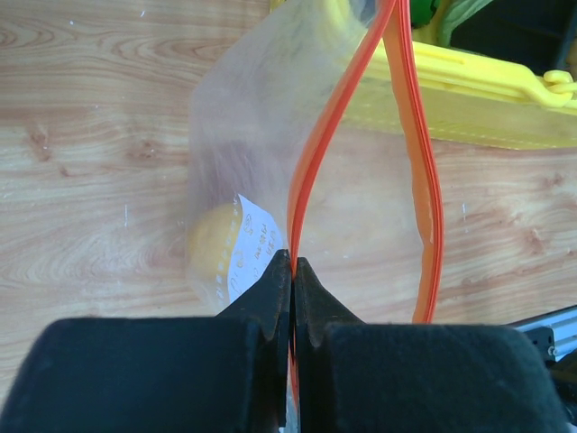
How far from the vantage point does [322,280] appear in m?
0.415

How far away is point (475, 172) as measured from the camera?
19.32 inches

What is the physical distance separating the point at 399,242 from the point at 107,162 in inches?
13.59

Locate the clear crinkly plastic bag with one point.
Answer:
(244,118)

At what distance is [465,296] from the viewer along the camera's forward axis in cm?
48.9

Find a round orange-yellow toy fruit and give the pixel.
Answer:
(209,248)

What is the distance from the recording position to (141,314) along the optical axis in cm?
35.1

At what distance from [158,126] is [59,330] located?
1.162 feet

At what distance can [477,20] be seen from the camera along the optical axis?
0.251 meters

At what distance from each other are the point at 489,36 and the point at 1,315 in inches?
18.18

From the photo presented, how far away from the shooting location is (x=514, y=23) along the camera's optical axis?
23.5 cm

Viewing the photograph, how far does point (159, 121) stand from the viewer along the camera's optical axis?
0.353 m

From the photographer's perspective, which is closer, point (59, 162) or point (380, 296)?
point (59, 162)

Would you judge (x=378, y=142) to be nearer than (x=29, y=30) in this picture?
No

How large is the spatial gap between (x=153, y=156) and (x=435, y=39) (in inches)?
14.61

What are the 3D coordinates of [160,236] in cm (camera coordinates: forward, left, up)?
(35.5, 13.5, -1.7)

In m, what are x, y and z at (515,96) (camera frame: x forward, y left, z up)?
(0.200, -0.127, 0.070)

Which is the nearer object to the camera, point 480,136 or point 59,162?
point 59,162

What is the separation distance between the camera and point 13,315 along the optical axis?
0.315 metres
